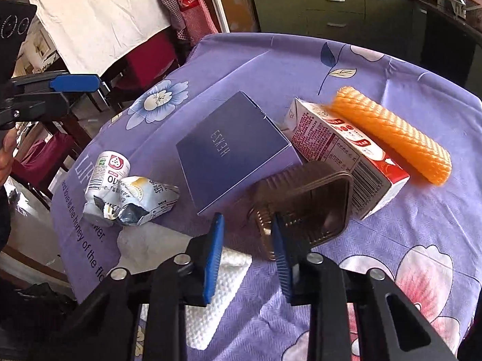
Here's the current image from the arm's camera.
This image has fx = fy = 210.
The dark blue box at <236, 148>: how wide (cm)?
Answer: 7.4
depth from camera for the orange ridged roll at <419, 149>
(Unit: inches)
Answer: 5.6
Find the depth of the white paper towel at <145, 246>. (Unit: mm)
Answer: 156
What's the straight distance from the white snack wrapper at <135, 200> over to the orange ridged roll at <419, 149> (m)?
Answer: 0.255
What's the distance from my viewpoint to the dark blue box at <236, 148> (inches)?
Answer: 5.5
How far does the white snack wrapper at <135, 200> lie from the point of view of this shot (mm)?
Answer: 158
